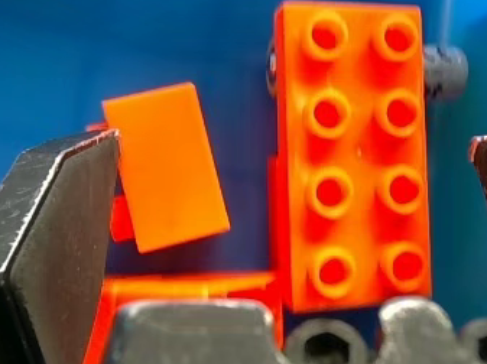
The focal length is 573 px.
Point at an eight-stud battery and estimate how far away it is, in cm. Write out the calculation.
Location: (354, 169)
Opposite edges: (347, 3), (353, 308)
Span in the image = √((353 - 347)² + (308 - 3)²) = 305 px
Actual span ≈ 6.8 cm
Depth = focal length · actual span / span in the image = 573 · 6.8 / 305 = 12.8 cm
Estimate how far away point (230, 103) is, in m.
0.15
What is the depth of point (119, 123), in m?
0.12
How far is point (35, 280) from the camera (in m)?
0.06
